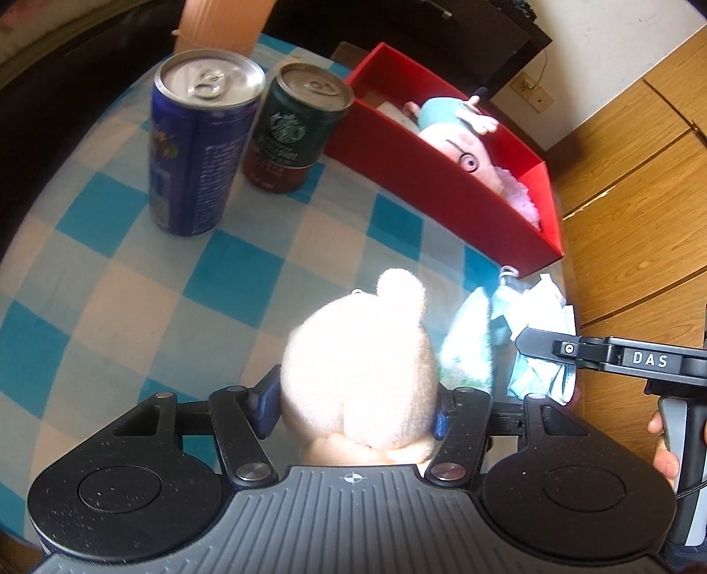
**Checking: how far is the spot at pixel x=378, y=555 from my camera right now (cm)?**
About 4.0 centimeters from the camera.

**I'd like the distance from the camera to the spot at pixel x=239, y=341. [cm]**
Its depth is about 19.5 centimeters.

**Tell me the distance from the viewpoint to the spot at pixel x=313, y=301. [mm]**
That's 229 millimeters.

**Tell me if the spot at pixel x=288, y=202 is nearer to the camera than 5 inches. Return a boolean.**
false

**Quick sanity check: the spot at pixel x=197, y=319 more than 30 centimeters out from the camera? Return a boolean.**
false

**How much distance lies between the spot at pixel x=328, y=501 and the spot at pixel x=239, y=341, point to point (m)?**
roughly 0.156 meters

